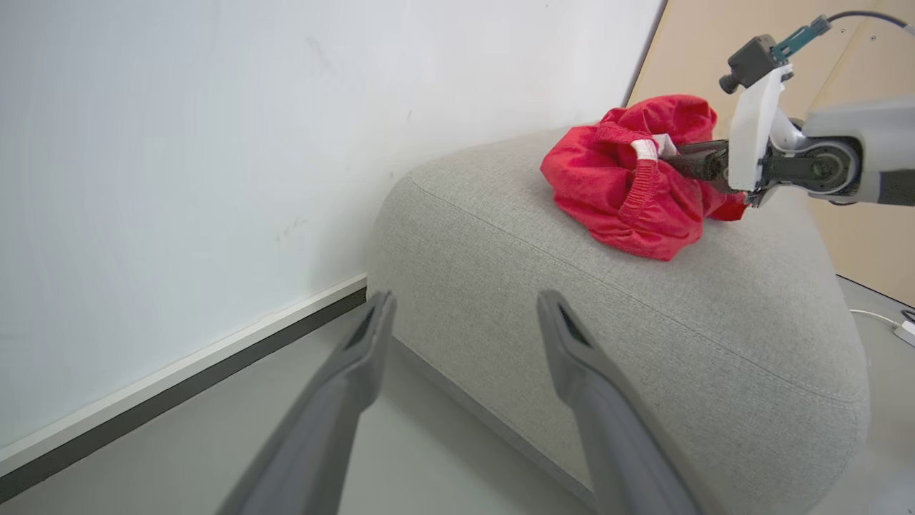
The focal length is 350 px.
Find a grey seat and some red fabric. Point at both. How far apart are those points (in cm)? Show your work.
Grey seat: pixel (723, 326), depth ≈ 29.0 cm
Red fabric: pixel (640, 206), depth ≈ 31.5 cm
Offset across the image ≈ 12.3 cm
Depth offset = 31.5 − 29.0 = 2.5 cm
Total distance = √(offset across the image² + depth offset²) = √(12.3² + 2.5²) = 12.6 cm
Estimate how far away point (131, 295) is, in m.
0.371
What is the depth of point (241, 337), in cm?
50.6
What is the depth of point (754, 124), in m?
0.252
